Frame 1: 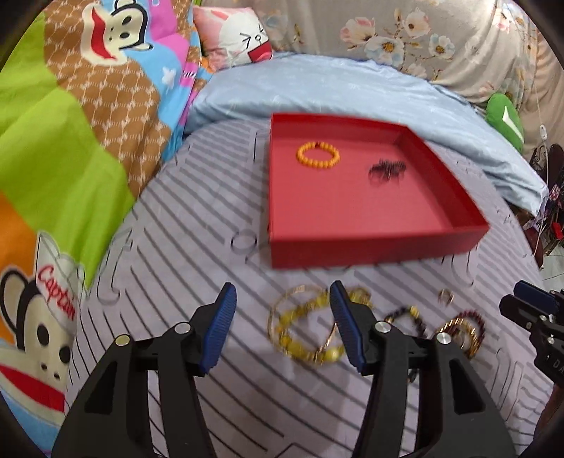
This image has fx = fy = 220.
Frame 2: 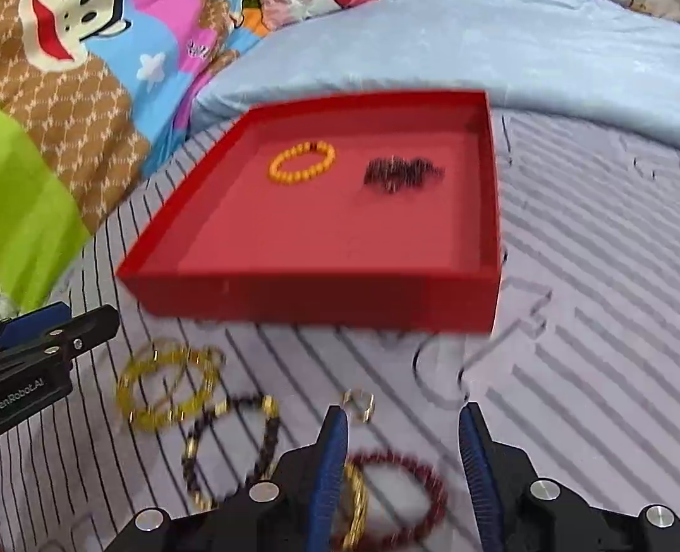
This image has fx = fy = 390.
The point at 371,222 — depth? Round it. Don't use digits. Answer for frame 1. twenty-three centimetres
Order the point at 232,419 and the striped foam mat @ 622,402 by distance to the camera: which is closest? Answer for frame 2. the striped foam mat @ 622,402
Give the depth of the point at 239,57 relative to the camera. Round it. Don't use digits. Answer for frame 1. sixty-six centimetres
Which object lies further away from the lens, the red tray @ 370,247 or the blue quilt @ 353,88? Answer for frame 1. the blue quilt
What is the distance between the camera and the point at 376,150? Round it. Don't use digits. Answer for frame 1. thirty-three centimetres
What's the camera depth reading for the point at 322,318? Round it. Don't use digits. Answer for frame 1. seventeen centimetres
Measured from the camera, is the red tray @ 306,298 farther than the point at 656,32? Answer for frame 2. no
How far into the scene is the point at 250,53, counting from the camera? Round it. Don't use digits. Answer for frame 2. sixty-six centimetres
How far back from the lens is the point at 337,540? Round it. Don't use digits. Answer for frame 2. fifteen centimetres
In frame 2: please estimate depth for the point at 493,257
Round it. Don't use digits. eighteen centimetres
